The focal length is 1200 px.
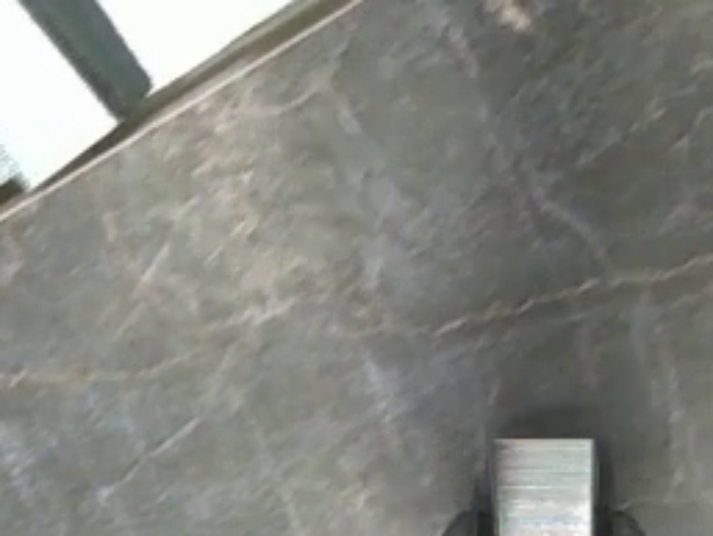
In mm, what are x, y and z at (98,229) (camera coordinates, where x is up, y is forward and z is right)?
(4, 145, -29)

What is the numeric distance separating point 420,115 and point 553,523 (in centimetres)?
5.1

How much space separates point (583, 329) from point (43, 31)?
0.215 ft

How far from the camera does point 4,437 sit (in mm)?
156

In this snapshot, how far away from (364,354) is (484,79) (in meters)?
0.036

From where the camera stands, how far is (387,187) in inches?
5.46

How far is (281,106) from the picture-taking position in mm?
138

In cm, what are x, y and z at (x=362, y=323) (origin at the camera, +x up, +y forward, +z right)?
(-0.7, 14.4, 0.1)

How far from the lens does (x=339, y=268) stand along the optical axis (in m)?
0.142

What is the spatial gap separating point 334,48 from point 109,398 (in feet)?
0.168

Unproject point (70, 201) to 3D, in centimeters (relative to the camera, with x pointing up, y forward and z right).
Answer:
(0.7, 14.5, -3.2)

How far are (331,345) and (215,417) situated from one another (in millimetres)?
18

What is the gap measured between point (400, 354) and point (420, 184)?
21mm

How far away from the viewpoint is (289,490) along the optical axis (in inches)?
6.00

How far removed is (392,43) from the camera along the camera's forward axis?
13.4 cm

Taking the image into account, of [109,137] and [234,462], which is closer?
[109,137]

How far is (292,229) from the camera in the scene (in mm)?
142

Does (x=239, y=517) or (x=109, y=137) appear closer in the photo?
(x=109, y=137)

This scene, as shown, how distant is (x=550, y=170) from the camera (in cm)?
13.5

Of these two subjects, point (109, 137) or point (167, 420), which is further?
point (167, 420)

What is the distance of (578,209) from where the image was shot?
5.35 inches
